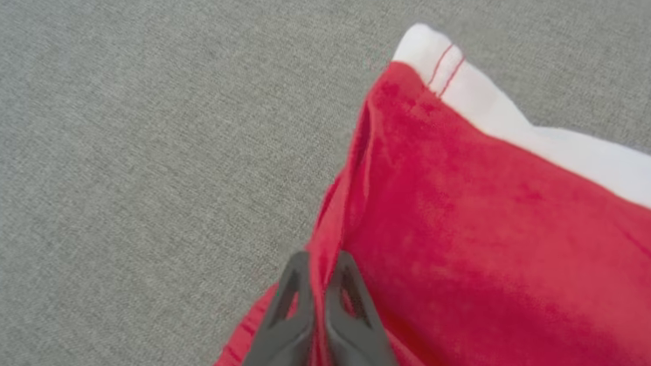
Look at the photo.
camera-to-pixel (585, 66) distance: 186 millimetres.
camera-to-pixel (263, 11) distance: 215 millimetres.
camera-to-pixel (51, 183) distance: 181 millimetres.
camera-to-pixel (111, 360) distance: 144 millimetres.
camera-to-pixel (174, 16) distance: 220 millimetres.
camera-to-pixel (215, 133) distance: 182 millimetres.
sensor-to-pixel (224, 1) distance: 222 millimetres.
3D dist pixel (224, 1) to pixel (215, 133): 78 millimetres.
